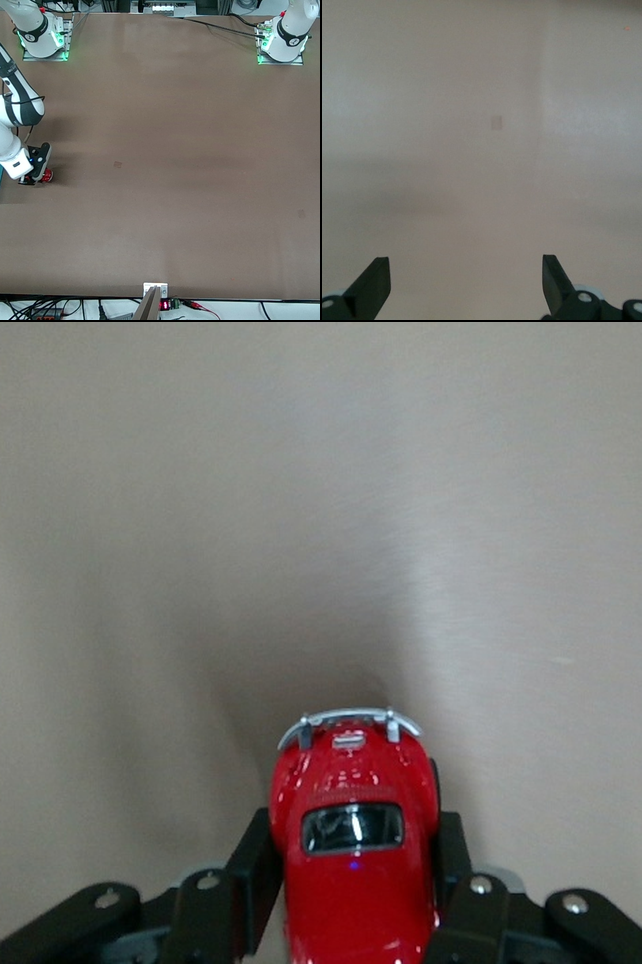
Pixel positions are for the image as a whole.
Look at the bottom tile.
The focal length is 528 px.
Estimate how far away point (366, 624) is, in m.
0.181
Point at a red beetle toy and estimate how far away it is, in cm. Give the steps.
Pixel: (353, 847)
Edges: (275, 841), (429, 841)
Size in pixels = 429 - 275 = 154 px
True size ~ 4.0 cm
Distance from the camera = focal length * true size / size in pixels = 528 * 4.0 / 154 = 13.7 cm
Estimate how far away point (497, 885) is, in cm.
11.6
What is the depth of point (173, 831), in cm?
17.9
